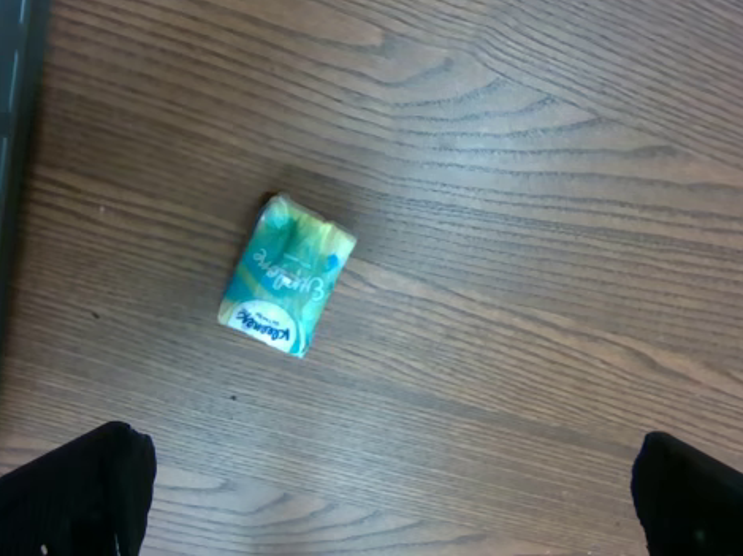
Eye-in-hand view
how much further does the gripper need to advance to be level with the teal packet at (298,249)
~0.171 meters

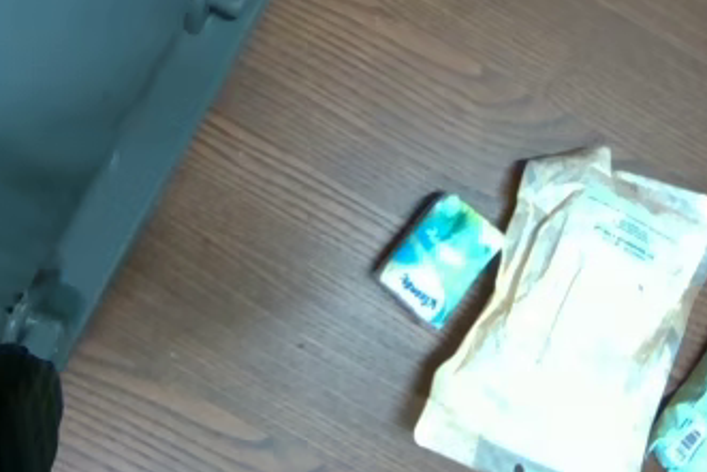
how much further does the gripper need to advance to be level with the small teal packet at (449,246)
~0.296 meters

